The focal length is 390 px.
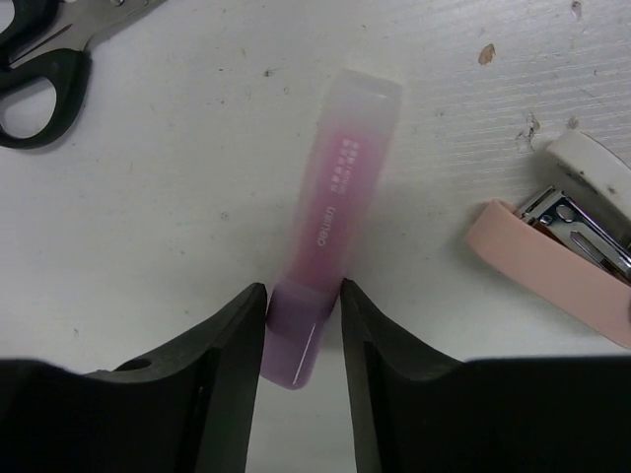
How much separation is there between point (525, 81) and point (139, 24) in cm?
13.4

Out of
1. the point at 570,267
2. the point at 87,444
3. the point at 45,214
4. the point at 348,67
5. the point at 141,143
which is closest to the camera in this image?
the point at 87,444

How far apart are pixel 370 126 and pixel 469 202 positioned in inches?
1.64

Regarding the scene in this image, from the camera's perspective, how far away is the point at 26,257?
193 mm

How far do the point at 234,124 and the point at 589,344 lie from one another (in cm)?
14.7

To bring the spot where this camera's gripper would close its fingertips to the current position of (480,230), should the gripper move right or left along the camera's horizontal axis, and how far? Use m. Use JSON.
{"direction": "right", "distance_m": 0.053}

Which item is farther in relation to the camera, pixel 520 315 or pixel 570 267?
pixel 520 315

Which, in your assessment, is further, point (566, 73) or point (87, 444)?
point (566, 73)

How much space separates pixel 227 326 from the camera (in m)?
0.097

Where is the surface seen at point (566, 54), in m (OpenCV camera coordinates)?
(0.071, -0.053, 0.110)

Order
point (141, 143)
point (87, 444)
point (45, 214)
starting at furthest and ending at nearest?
point (45, 214), point (141, 143), point (87, 444)

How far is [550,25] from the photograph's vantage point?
10.9 centimetres

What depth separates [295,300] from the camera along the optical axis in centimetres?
14.2

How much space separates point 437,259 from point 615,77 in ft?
0.241

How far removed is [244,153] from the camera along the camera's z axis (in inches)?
5.72

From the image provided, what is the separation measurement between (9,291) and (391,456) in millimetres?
227

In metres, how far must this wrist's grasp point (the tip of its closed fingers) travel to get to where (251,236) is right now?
0.030

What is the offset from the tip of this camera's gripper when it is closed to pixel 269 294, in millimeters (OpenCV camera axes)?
(-14, 3, 12)

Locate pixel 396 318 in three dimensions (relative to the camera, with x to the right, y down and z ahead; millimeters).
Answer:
(30, 30, 149)

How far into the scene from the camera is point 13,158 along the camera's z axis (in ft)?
0.576

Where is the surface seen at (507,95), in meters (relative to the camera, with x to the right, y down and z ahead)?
(0.058, -0.044, 0.117)

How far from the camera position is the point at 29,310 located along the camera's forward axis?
20.4 cm

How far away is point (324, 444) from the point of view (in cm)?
17.7

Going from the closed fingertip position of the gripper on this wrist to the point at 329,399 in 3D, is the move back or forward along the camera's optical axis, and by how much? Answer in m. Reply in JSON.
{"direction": "forward", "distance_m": 0.020}

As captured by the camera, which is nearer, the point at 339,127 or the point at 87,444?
the point at 87,444

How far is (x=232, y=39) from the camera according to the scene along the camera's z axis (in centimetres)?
13.4
